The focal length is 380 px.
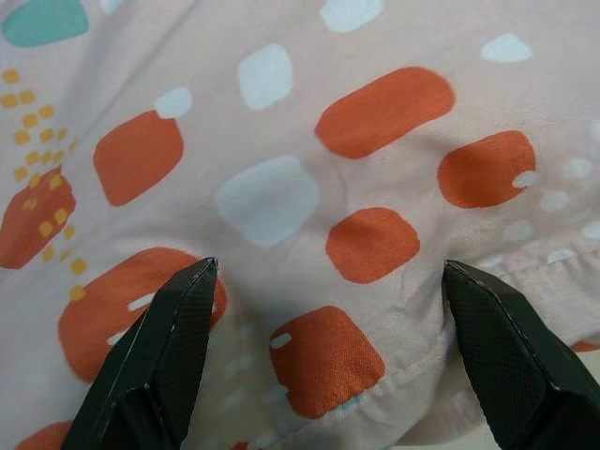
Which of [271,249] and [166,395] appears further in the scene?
[271,249]

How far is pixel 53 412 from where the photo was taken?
0.095 meters

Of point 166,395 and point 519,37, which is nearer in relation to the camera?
point 166,395

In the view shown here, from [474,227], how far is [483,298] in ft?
0.071

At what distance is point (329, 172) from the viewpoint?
104 millimetres

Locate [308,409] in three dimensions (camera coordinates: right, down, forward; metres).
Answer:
(0.002, 0.047, 0.095)

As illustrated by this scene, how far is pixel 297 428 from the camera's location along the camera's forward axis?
0.318 ft

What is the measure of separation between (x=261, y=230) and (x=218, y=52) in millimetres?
55

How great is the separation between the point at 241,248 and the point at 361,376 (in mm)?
45

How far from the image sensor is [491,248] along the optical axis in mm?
103

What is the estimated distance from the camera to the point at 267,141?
0.105m

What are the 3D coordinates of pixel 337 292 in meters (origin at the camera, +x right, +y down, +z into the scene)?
(0.009, 0.019, 0.100)

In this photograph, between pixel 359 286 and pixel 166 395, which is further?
pixel 359 286

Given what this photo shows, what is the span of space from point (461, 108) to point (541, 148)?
2.2 cm

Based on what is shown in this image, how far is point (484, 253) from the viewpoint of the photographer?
4.08 inches

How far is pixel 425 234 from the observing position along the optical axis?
9.9 centimetres

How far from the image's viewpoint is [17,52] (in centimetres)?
13.7

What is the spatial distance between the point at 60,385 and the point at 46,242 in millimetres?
42

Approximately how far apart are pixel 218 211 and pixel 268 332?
0.035 m

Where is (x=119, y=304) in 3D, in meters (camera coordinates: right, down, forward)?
(-0.050, 0.023, 0.103)

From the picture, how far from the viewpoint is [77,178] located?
11.4cm
